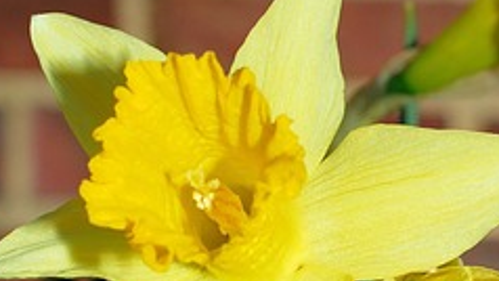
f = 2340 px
Input: What gripper opening do I need for the flower center at (200, 173)?
A. 59 millimeters
B. 36 millimeters
Output: B.
Input: Estimate how far from the lens the yellow petal at (416, 196) is.
A. 202 millimeters
B. 412 millimeters
C. 840 millimeters
D. 99 millimeters
Output: B.
